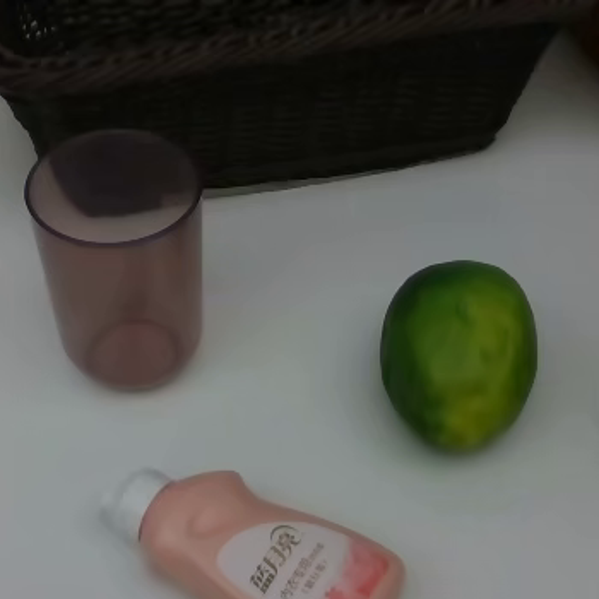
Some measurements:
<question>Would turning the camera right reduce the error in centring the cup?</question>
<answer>no</answer>
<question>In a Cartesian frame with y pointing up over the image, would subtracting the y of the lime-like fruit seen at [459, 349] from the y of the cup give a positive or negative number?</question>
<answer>positive</answer>
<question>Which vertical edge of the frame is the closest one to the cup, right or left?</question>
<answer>left</answer>
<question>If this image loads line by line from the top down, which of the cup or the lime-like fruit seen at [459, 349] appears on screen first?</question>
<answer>the cup</answer>
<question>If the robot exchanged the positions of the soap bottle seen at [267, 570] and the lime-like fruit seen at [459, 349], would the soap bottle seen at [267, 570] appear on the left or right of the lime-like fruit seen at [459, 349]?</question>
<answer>right</answer>
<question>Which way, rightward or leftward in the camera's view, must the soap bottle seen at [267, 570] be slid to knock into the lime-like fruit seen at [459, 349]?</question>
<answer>rightward</answer>
